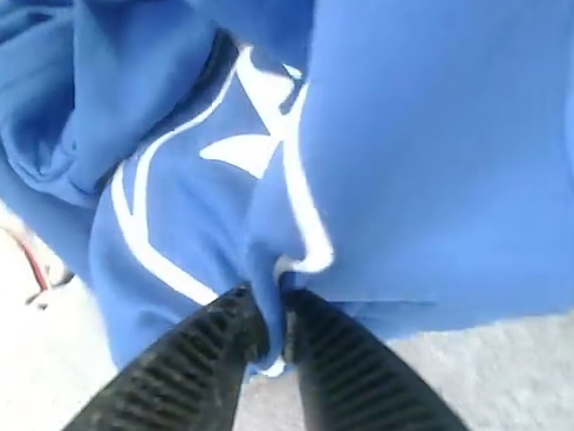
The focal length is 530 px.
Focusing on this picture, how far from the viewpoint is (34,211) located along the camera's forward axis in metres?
0.175

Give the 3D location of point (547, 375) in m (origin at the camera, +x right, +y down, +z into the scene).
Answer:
(0.100, 0.061, 0.201)

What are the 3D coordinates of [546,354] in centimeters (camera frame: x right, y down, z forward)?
(9.7, 5.2, 19.7)

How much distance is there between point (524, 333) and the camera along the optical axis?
7.63 inches

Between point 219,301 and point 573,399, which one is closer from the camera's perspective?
point 219,301

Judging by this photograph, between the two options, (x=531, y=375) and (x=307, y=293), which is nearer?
(x=307, y=293)

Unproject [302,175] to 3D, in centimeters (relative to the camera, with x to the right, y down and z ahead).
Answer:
(0.4, -1.0, 12.6)

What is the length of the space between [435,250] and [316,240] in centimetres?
3.3

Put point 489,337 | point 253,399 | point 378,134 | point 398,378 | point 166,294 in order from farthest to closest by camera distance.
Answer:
point 253,399 → point 489,337 → point 166,294 → point 378,134 → point 398,378

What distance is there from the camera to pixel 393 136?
123 millimetres

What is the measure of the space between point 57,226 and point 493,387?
0.173 m

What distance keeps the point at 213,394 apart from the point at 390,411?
0.103ft

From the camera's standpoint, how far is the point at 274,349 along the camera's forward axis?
130 mm

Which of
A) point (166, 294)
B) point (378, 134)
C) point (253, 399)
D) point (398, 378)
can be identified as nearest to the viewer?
point (398, 378)

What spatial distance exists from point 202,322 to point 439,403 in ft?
0.168

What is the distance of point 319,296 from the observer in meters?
0.129

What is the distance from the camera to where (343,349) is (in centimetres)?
10.6

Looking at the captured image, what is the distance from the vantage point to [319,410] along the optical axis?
0.303ft

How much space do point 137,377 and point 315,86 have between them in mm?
69

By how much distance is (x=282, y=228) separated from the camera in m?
0.132

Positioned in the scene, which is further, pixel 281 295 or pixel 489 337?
pixel 489 337

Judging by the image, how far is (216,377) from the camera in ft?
0.323

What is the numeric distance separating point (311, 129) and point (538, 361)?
14.0 cm
